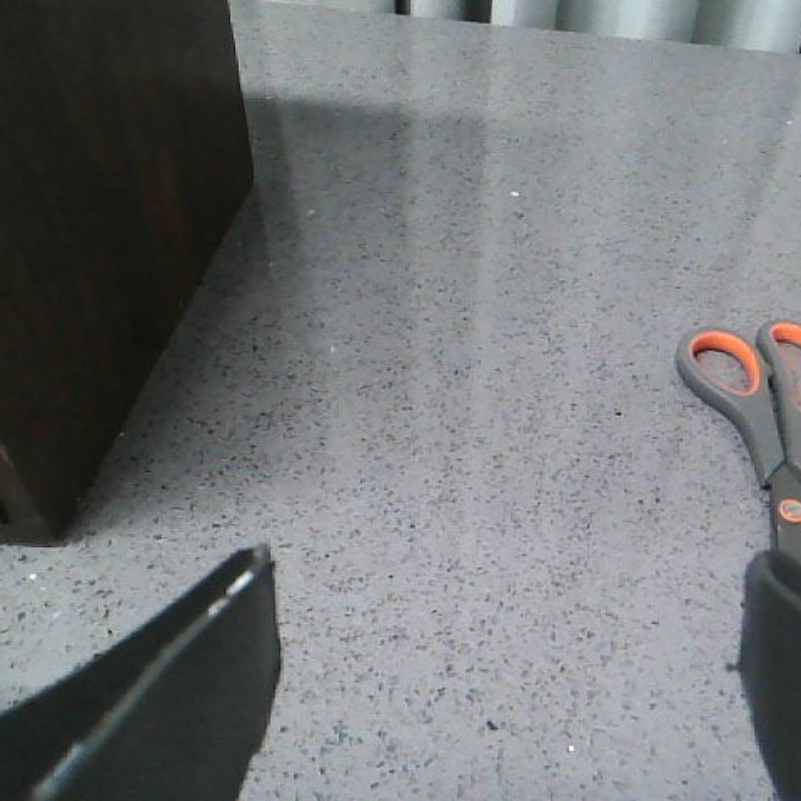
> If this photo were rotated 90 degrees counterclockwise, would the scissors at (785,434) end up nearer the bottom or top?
top
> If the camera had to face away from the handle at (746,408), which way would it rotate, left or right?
left
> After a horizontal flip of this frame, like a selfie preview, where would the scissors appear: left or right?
left
